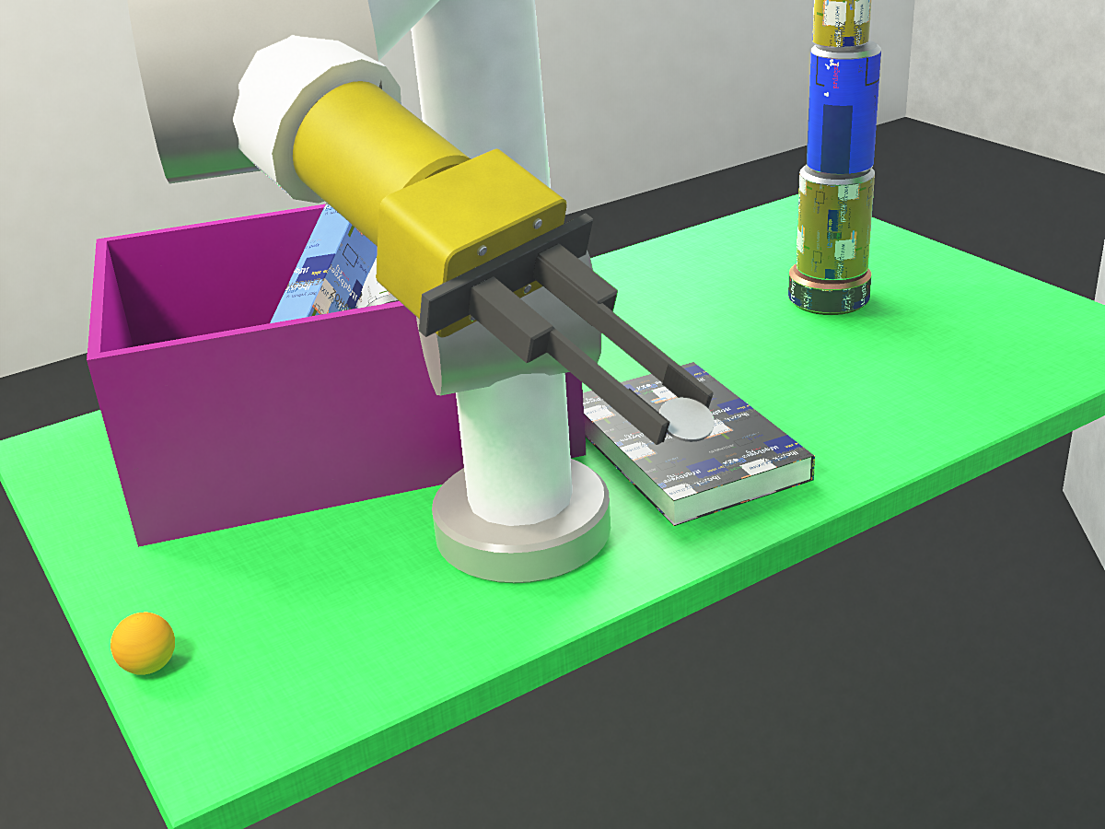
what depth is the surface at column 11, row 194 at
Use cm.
Approximately 308.8cm

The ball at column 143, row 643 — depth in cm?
Approximately 85.7cm

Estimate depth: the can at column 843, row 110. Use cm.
Approximately 121.0cm

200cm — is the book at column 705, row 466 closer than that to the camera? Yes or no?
Yes

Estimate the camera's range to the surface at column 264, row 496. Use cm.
Approximately 102.9cm

